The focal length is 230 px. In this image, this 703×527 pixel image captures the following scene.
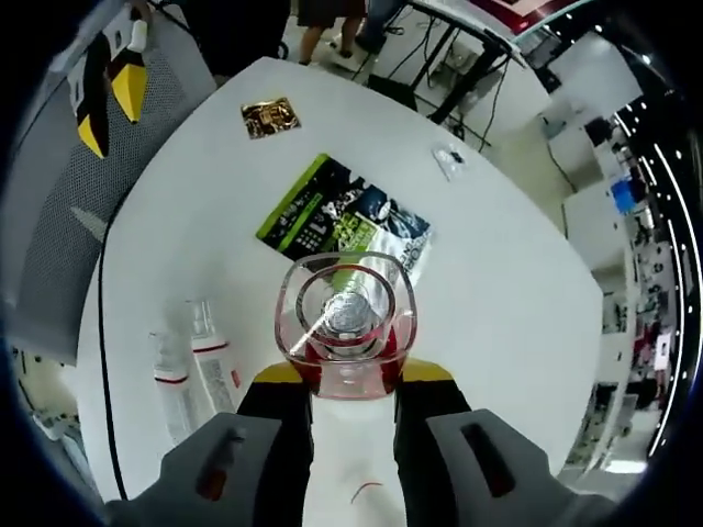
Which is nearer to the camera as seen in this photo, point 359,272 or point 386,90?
point 359,272

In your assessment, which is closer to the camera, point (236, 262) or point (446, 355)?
point (236, 262)

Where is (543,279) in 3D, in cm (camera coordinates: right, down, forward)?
(34.6, 3.6, 32.0)

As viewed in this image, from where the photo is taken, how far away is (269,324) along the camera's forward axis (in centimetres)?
19.5

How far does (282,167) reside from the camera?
0.229 m

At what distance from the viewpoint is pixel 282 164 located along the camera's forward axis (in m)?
0.230

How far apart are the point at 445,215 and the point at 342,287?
0.786 ft

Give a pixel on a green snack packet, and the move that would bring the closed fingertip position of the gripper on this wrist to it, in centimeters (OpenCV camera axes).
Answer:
(346, 225), offset (-1.8, -9.0, 10.3)

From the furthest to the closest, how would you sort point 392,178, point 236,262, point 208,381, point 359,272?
point 392,178, point 236,262, point 208,381, point 359,272

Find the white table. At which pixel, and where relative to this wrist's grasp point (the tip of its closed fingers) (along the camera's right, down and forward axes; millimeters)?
[517,287], offset (242, -13, 164)

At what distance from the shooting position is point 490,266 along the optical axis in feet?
0.922

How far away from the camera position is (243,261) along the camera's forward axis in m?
0.200

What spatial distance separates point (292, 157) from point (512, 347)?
1.275 feet

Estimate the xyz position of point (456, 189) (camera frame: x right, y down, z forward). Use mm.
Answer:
(143, -98, 291)

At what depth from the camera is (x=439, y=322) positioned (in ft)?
0.793

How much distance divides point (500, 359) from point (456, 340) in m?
0.097

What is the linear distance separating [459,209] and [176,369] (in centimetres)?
36.8

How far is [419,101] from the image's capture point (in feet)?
4.827

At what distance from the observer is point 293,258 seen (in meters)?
0.210
